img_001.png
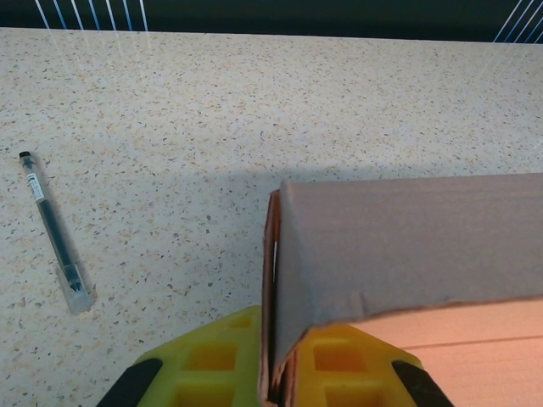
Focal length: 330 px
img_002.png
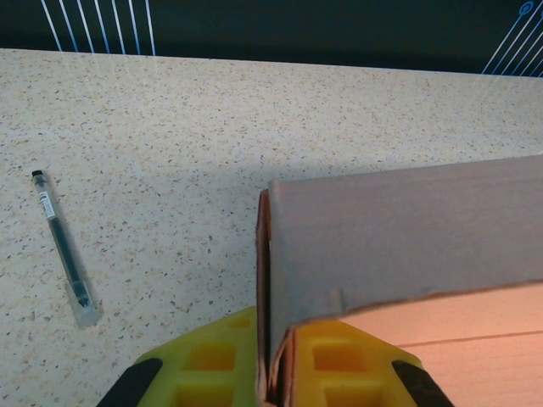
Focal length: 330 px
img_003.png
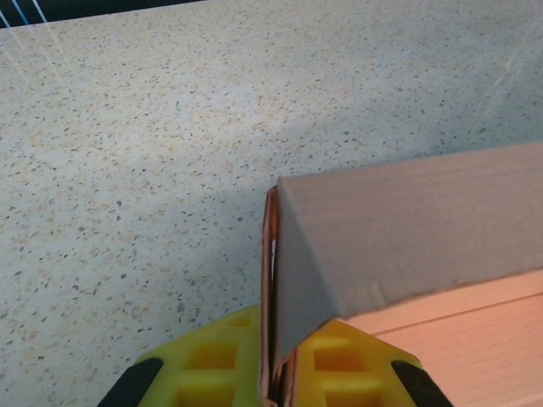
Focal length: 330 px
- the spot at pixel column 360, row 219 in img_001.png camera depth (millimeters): 64
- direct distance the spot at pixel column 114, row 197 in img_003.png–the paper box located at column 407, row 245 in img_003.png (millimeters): 204
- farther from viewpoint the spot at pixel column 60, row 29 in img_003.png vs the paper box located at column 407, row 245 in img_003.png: spot at pixel column 60, row 29 in img_003.png
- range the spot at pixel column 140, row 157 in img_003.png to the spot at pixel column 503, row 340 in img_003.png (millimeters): 239
